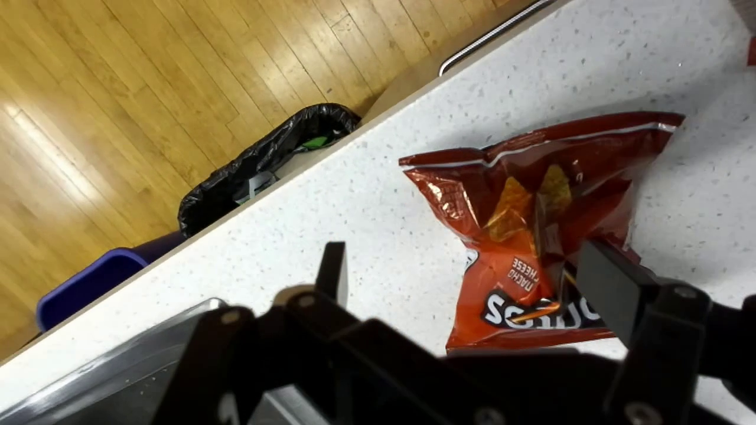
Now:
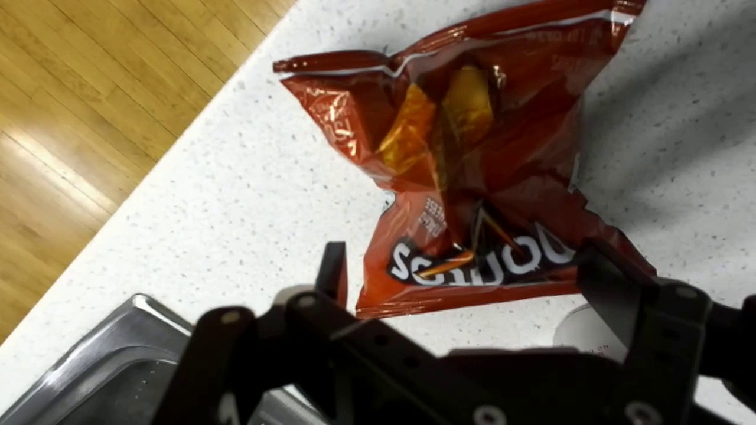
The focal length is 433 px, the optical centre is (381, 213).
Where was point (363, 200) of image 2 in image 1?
[440, 249]
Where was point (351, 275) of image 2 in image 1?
[412, 308]
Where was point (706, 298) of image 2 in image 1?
on the gripper
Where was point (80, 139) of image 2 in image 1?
[98, 128]
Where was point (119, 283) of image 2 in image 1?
[200, 286]
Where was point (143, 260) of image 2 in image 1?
[229, 270]
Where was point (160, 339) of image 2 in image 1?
hidden
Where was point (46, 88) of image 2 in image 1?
[76, 76]
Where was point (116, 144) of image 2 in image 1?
[133, 140]
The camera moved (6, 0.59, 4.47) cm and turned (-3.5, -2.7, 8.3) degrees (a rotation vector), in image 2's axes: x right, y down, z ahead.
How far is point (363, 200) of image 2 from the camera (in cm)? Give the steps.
Match in image 1: (440, 249)
Lens distortion: small
Corrected for the turn = (440, 249) rotated by (3.5, 2.7, -8.3) degrees = (463, 212)
Disparity in x = 463 - 363 = 100 px
Pixels from centre = 463 - 381 = 82 px
Depth = (focal length × move right - pixels from centre × move ahead) / disparity = (433 × 6 - 82 × 4.47) / 100 = (2598 - 366.54) / 100 = 2231.46 / 100 = 22.3 cm
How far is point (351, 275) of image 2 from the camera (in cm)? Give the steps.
Match in image 1: (412, 308)
Lens distortion: small
Corrected for the turn = (412, 308) rotated by (3.5, 2.7, -8.3) degrees = (444, 274)
Disparity in x = 444 - 351 = 93 px
Pixels from centre = 444 - 381 = 63 px
Depth = (focal length × move right - pixels from centre × move ahead) / disparity = (433 × 6 - 63 × 4.47) / 93 = (2598 - 281.61) / 93 = 2316.39 / 93 = 24.9 cm
